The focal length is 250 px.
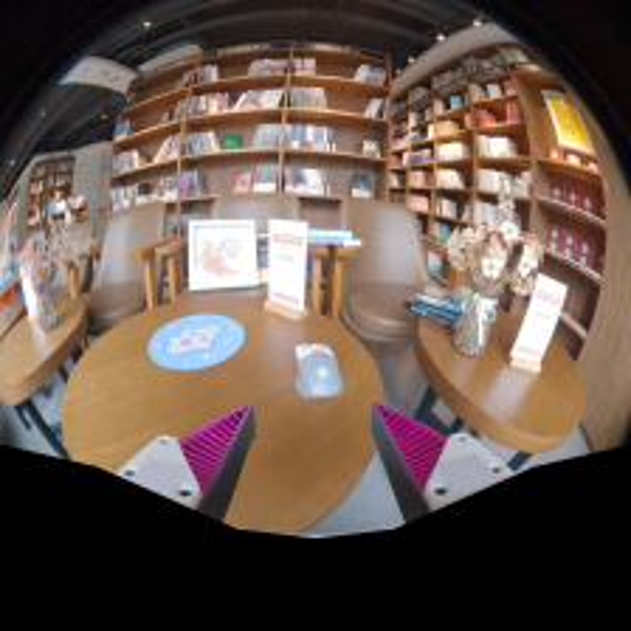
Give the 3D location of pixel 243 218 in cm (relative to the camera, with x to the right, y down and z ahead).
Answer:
(-34.0, -45.5, 107.1)

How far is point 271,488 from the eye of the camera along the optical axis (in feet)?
0.694

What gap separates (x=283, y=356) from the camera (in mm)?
430

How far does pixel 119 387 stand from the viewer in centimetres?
29.3

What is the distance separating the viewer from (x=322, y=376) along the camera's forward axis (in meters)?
0.341

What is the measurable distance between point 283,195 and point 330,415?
1.068 meters

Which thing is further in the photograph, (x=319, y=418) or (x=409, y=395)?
(x=409, y=395)

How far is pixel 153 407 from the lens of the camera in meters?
0.281

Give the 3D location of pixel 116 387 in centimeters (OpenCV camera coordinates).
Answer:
(-32.9, 12.1, 29.1)

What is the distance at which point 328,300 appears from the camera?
1.272m

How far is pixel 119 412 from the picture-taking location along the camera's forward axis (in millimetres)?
250

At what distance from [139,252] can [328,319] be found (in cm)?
72.6

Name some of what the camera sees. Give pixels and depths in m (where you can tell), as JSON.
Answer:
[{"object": "round blue mat", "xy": [195, 342], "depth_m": 0.440}, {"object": "round wooden table", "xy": [170, 423], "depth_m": 0.264}, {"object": "bookshelves", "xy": [254, 128]}, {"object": "mouse", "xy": [319, 370], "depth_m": 0.345}, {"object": "white sign stand", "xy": [288, 269], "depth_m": 0.533}]

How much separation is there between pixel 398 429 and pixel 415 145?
12.949 feet

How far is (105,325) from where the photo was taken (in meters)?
0.677

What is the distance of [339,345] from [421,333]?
0.207m

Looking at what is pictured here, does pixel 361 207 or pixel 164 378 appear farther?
pixel 361 207

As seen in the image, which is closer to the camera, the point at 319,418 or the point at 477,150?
the point at 319,418
